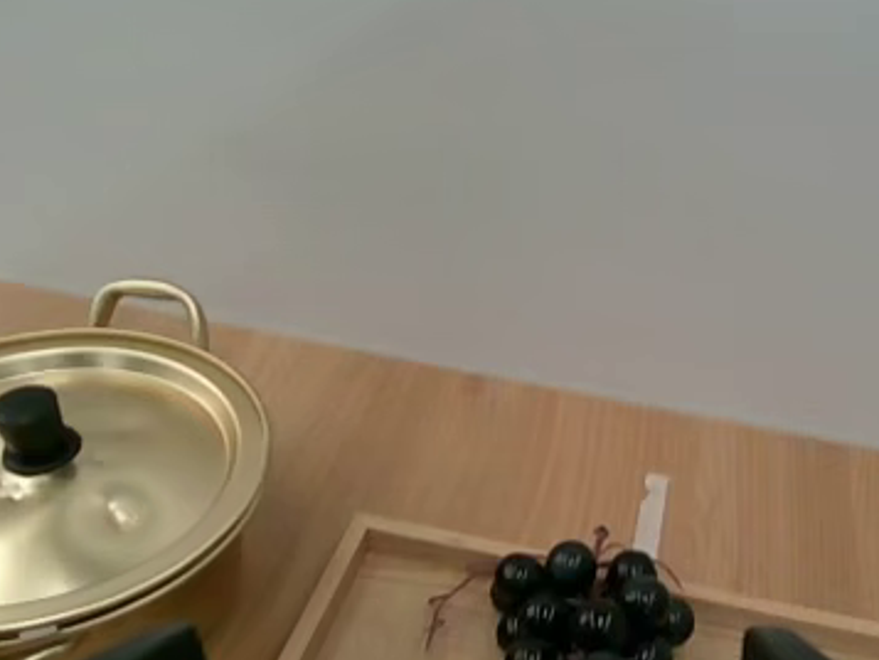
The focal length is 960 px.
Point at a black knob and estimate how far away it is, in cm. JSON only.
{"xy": [25, 414], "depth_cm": 33.7}
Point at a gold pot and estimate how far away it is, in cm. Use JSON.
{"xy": [30, 486], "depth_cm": 34.4}
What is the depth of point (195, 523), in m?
0.346
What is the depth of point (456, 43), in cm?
43.6
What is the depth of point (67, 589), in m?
0.316
